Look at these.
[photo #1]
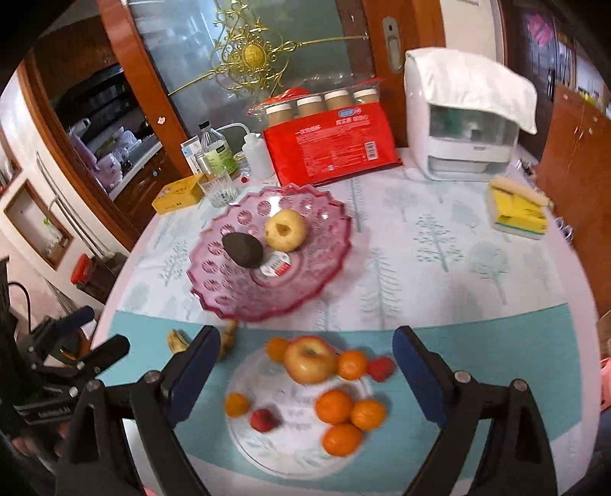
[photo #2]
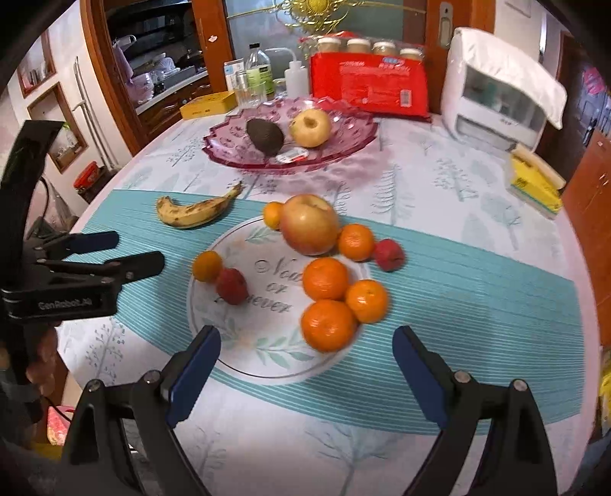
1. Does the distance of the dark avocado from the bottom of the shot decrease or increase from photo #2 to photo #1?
decrease
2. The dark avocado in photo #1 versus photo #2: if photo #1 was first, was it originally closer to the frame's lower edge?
yes
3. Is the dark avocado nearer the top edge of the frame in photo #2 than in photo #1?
yes
